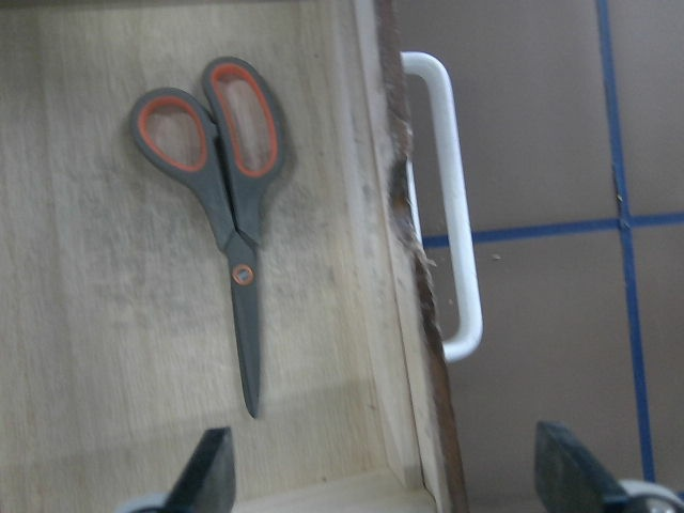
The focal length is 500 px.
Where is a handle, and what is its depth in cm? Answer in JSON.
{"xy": [421, 64], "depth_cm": 26.1}
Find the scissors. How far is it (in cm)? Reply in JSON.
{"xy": [238, 159], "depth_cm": 27.0}
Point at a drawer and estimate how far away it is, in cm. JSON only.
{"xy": [120, 368], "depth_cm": 26.5}
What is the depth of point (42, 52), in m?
0.26
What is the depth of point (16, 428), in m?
0.26
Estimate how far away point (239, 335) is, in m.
0.27
